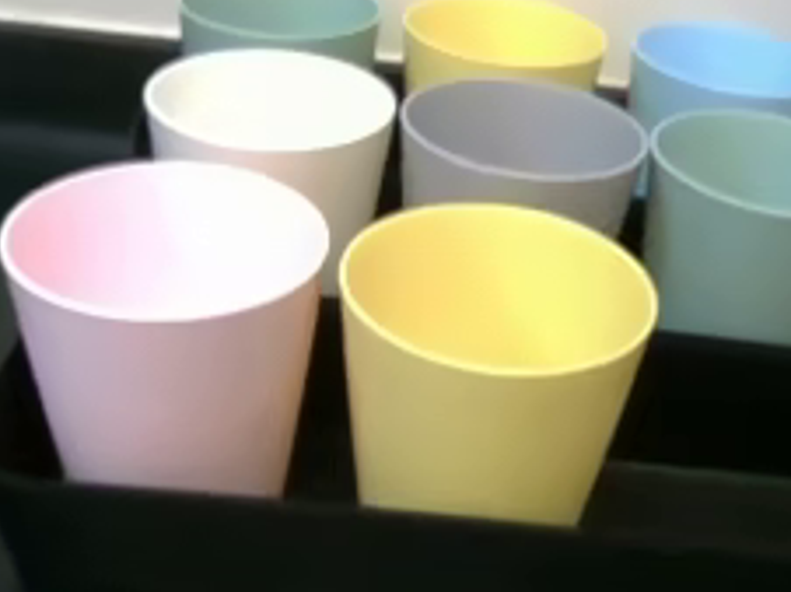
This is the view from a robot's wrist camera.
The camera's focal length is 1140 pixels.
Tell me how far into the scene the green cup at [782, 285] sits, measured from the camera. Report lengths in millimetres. I'd estimate 346 mm.
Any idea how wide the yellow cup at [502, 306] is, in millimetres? Around 68 mm, I'd say.
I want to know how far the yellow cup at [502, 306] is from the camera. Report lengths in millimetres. The camera is 315 mm from the yellow cup at [502, 306].
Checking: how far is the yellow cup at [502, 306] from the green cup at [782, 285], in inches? Approximately 3.6 in.
